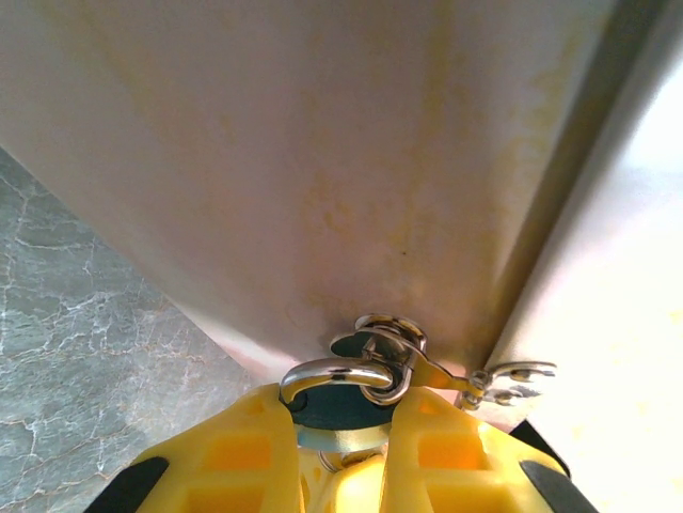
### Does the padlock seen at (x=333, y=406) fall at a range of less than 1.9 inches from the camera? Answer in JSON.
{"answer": false}

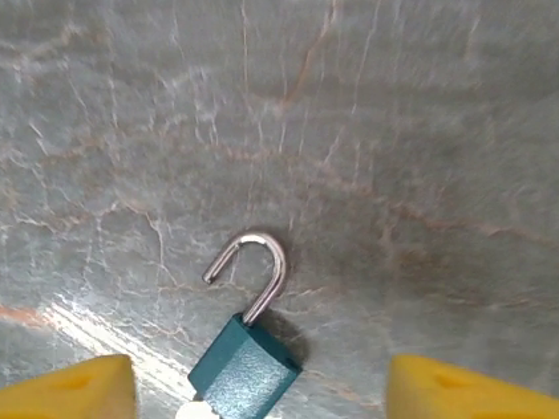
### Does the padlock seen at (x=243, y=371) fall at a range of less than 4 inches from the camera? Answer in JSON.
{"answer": false}

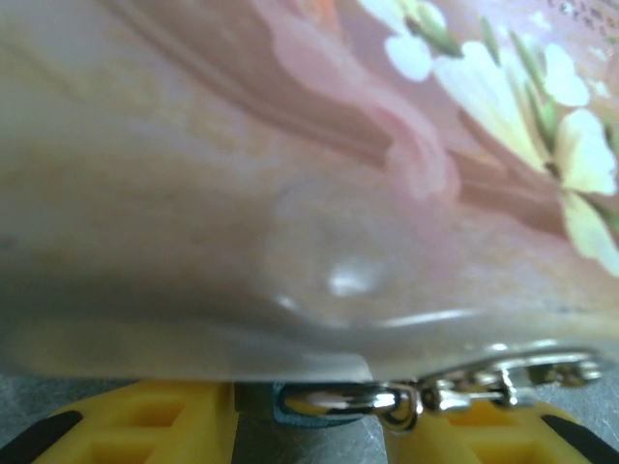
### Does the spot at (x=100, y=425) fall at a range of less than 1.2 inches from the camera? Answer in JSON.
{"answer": false}

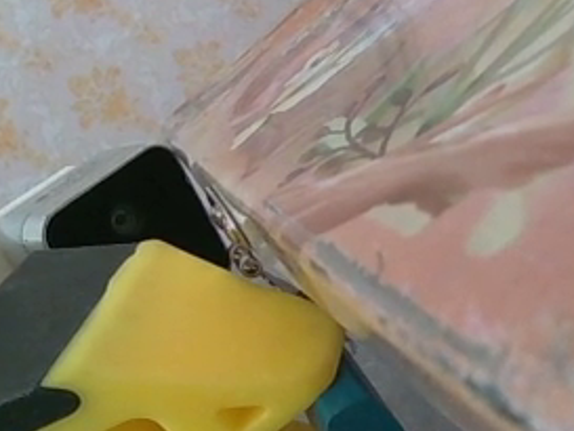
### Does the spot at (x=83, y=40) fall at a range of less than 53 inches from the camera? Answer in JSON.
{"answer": true}

